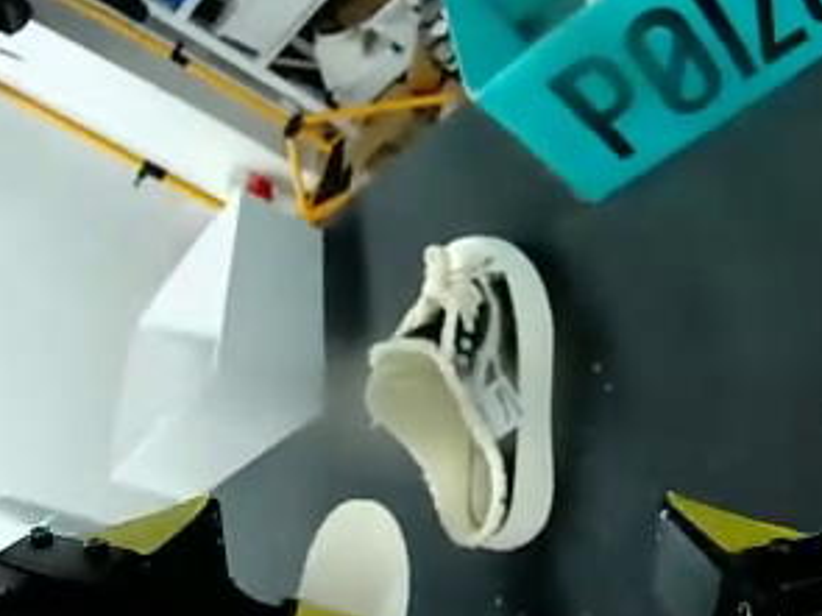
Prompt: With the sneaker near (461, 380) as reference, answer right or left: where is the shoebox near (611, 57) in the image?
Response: right

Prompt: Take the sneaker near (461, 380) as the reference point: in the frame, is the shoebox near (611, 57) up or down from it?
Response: up

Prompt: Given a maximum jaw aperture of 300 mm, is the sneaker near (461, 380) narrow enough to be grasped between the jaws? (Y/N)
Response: Y

